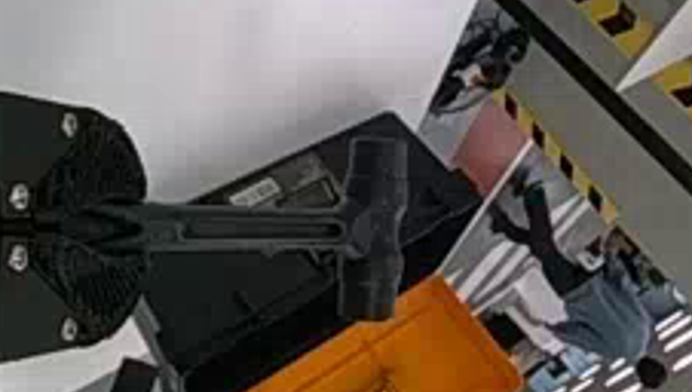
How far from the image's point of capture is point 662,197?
258.2 cm

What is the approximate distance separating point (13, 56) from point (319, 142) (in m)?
0.35

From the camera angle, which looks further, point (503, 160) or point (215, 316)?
point (503, 160)

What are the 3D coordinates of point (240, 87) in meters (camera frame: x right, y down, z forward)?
(-0.085, -0.088, 0.543)

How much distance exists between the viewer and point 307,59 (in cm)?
57.1

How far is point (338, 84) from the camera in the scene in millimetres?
632

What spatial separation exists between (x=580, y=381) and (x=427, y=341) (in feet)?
31.62

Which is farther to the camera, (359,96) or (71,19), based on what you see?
(359,96)

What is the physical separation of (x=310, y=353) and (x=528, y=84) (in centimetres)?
239.0

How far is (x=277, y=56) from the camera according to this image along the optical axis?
54.3 centimetres

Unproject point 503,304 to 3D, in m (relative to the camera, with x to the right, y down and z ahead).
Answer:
(2.266, 1.567, 9.445)

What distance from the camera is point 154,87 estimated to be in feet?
1.58

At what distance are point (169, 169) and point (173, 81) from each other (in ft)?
0.35

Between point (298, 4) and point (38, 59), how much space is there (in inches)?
7.59

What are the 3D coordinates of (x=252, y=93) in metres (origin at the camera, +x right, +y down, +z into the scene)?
(-0.077, -0.085, 0.558)

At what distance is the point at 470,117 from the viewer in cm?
326.0

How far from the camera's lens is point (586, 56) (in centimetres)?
259.1

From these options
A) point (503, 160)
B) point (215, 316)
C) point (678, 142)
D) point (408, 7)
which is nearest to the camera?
point (215, 316)

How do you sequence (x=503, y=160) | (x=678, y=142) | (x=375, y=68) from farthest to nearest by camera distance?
(x=503, y=160) → (x=678, y=142) → (x=375, y=68)

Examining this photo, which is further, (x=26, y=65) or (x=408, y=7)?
(x=408, y=7)

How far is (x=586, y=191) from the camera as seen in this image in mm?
2869

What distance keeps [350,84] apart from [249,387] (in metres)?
0.34

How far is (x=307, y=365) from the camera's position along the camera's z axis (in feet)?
2.53
